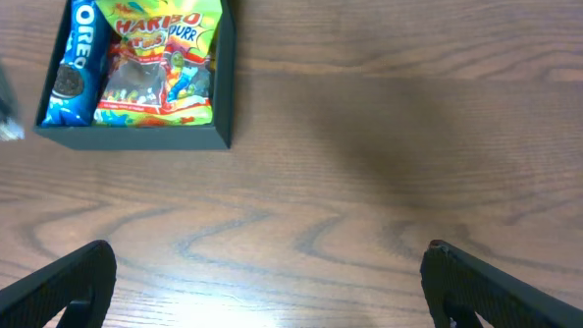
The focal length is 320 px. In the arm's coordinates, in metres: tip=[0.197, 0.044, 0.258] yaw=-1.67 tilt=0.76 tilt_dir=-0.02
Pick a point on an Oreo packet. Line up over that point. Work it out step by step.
Oreo packet: pixel (74, 98)
Going straight down, the gripper lands at: (284, 262)
Gap right in the image ≈ -0.219 m
Gap up in the image ≈ 0.161 m
Image right, in the arm's axes = (cos(yaw), sin(yaw)) = (cos(-1.67), sin(-1.67)) = (-0.099, -0.995)
Image up, in the arm's axes = (-sin(yaw), cos(yaw)) = (0.995, -0.099)
Move = gap right × image right + gap up × image up = -0.219 × (-0.099, -0.995) + 0.161 × (0.995, -0.099) = (0.182, 0.202) m
Goal = tip + move = (0.197, 0.044) + (0.182, 0.202) = (0.379, 0.246) m
Length of the move = √(0.182² + 0.202²) = 0.272 m
Lined up before moving (within 0.02 m)? 0.272 ≥ 0.02, so no
